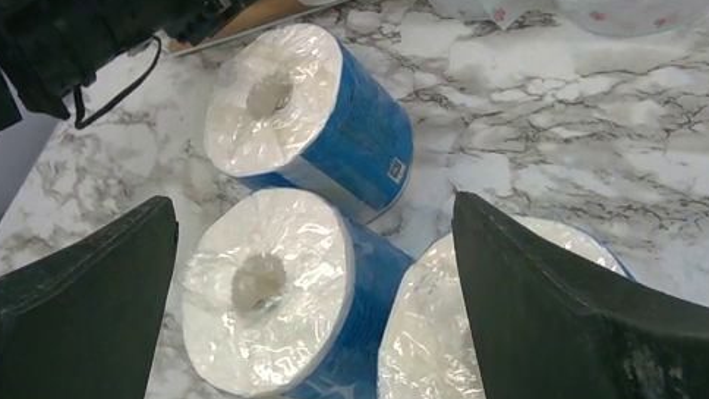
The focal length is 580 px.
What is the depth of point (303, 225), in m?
0.301
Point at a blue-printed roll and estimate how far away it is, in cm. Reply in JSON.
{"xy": [299, 116], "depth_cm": 33.6}
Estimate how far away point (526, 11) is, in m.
0.411
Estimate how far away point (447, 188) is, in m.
0.382
